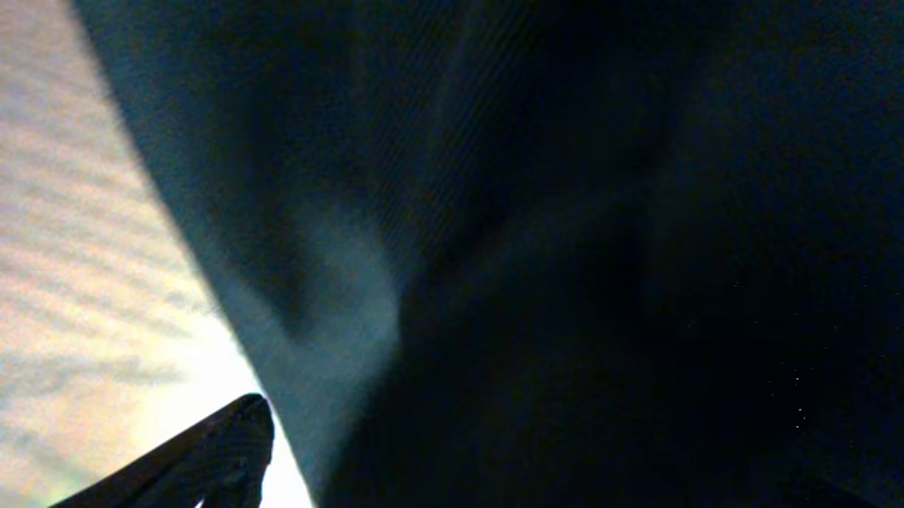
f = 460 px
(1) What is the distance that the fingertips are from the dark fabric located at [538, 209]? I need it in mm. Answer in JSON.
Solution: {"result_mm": 47}
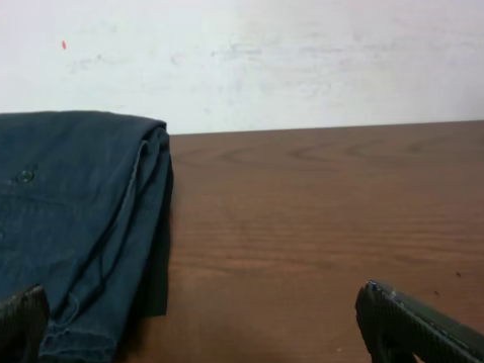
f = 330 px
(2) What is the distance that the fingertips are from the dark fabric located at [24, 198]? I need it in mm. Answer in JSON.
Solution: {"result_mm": 228}
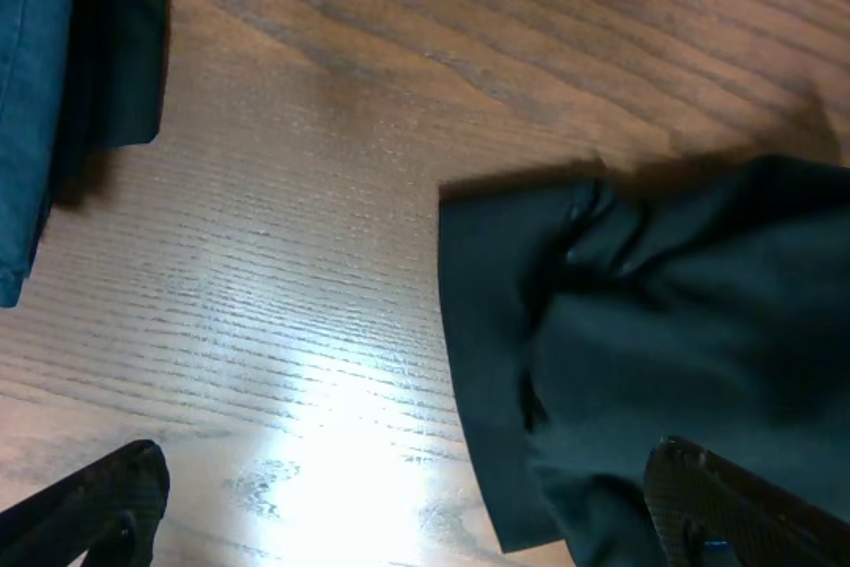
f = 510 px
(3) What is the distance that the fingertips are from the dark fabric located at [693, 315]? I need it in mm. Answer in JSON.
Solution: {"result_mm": 184}
